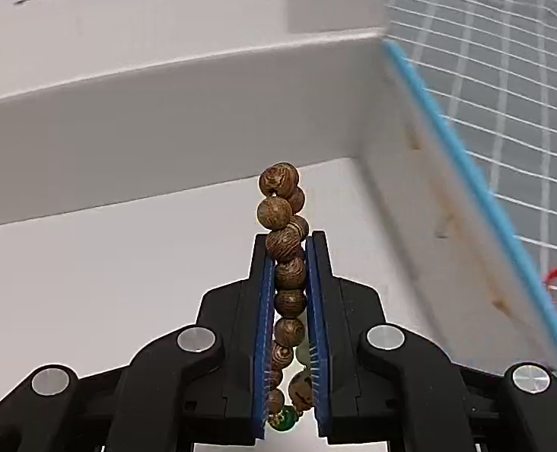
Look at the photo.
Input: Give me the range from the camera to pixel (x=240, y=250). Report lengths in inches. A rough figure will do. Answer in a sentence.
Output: The depth of pixel (x=240, y=250) is 13in.
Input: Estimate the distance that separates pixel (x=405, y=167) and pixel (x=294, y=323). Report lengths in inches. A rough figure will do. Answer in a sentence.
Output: The distance of pixel (x=405, y=167) from pixel (x=294, y=323) is about 8in.
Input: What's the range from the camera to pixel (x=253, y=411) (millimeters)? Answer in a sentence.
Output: The estimated depth of pixel (x=253, y=411) from the camera is 70mm.
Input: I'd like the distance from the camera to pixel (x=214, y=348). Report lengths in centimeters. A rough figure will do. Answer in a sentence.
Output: Along the camera's viewing axis, pixel (x=214, y=348) is 8cm out.
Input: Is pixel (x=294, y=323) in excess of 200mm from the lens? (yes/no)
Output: no
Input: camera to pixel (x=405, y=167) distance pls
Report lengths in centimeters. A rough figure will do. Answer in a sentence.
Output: From the lens, pixel (x=405, y=167) is about 29cm away.
